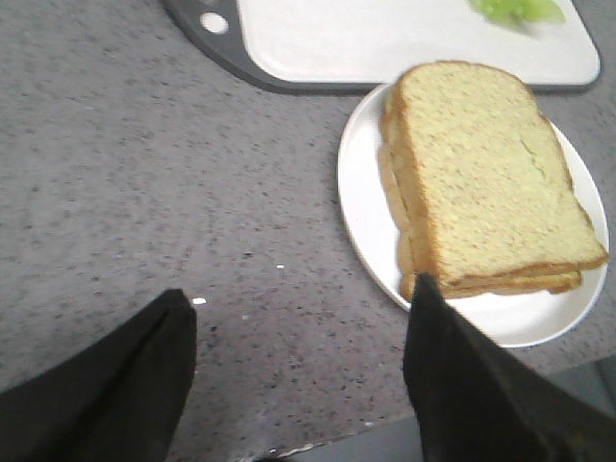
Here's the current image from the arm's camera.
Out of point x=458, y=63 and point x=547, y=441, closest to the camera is point x=547, y=441.
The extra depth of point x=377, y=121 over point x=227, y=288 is six centimetres.
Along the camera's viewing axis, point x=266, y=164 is thirty centimetres out.
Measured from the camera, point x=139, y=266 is twenty-five centimetres away.
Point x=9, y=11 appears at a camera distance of twenty-nine centimetres.
